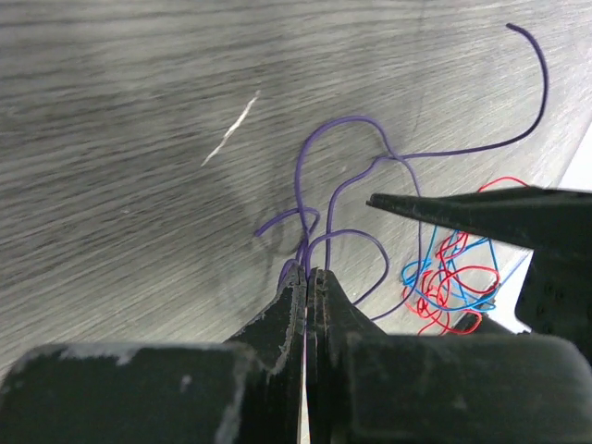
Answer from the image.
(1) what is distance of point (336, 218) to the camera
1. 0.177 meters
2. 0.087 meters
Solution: 1.
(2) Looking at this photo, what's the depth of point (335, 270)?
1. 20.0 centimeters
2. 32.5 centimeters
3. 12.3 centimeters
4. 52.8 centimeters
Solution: 1.
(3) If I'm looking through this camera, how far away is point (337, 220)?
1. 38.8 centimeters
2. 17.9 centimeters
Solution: 2.
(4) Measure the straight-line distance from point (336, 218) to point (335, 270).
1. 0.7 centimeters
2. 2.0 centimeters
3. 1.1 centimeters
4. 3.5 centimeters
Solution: 4.
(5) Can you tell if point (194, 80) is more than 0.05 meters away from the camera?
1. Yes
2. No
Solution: 1.
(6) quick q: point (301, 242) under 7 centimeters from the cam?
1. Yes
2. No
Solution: 2.
